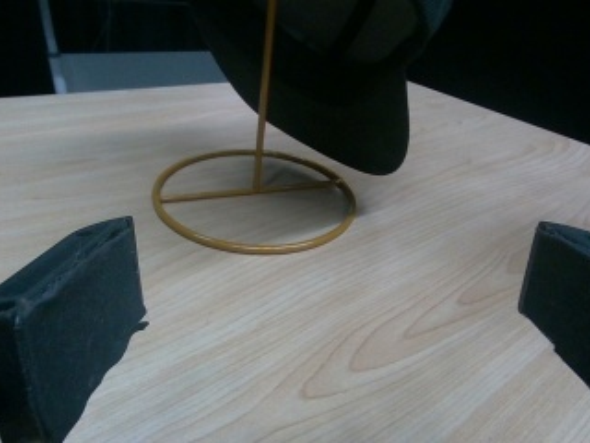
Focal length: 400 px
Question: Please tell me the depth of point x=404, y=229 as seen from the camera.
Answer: 304 millimeters

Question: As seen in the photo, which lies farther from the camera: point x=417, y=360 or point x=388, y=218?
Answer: Point x=388, y=218

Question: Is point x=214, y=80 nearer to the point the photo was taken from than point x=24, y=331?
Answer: No

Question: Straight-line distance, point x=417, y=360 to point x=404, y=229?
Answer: 123 millimeters

